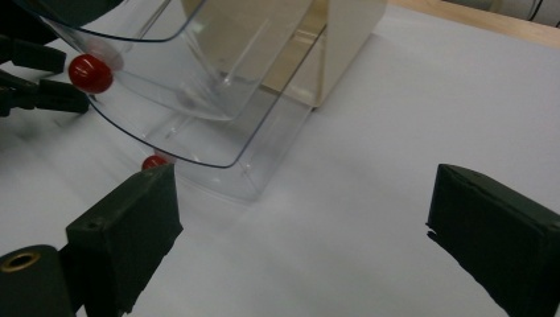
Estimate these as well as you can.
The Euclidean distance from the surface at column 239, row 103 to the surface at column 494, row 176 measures 20.5 centimetres.
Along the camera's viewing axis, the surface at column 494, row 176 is 20.0 centimetres out.
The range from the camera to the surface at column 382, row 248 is 17.6 centimetres.
